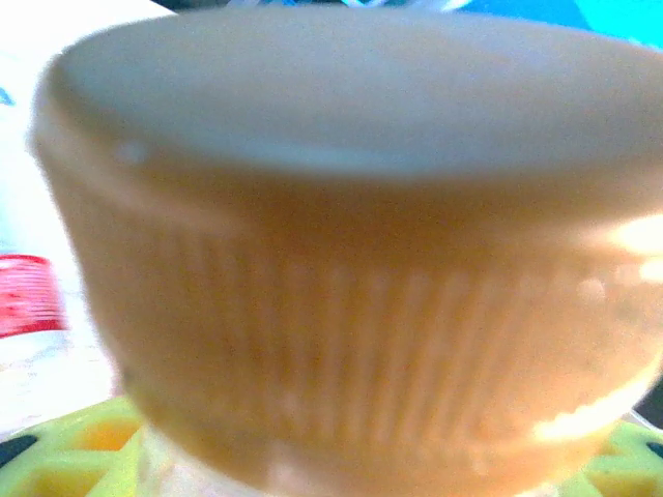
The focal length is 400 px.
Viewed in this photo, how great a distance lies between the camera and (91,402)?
0.891 feet

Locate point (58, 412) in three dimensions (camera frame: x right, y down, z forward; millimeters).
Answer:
(-175, 105, 255)

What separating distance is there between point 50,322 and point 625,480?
0.849 ft

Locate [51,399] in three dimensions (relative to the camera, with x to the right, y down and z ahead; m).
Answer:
(-0.179, 0.097, 0.255)

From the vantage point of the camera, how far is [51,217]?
0.990 ft

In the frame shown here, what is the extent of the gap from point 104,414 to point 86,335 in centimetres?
25.8

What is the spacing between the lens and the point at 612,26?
0.591 metres

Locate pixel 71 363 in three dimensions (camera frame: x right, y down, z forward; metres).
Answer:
(-0.177, 0.079, 0.272)

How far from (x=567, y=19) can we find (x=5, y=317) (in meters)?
0.763

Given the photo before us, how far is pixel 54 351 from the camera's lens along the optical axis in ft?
0.877

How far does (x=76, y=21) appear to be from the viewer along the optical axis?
391 mm

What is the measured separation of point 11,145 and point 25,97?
0.042m

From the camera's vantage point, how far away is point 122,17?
0.445m

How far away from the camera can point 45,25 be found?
0.362 meters

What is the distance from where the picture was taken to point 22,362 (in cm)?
25.1

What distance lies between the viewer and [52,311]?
22.7 cm
